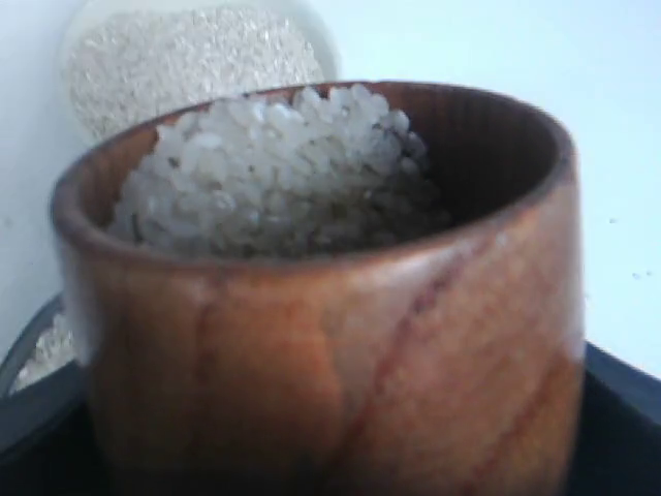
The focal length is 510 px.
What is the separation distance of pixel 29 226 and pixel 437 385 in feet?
0.771

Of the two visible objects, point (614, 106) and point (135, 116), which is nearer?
point (135, 116)

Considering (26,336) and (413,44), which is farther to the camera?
(413,44)

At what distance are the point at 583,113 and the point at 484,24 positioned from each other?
3.40 inches

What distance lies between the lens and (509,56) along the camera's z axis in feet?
1.100

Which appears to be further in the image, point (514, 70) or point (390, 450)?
point (514, 70)

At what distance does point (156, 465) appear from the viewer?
6.7 cm

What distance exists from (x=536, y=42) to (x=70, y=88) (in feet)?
0.939

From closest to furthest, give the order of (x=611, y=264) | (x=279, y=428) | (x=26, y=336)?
1. (x=279, y=428)
2. (x=26, y=336)
3. (x=611, y=264)

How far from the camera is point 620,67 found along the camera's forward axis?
34.9 cm

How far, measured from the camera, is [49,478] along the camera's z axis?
71 millimetres

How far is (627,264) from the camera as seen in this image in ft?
0.963

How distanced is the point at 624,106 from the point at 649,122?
1.9 cm

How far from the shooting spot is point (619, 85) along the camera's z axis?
0.342 metres

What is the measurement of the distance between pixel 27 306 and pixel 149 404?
198mm

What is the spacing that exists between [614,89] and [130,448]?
36.7 centimetres

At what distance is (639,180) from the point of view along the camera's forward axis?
0.317 meters

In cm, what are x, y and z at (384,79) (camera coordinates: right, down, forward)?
(3.4, -9.0, 31.1)

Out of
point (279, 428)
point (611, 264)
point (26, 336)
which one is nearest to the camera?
point (279, 428)

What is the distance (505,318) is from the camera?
0.206 feet

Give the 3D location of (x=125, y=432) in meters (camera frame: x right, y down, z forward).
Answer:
(-0.027, 0.028, 0.069)

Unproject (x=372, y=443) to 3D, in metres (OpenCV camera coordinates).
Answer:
(0.005, 0.026, 0.061)

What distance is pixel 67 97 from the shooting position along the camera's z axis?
249mm
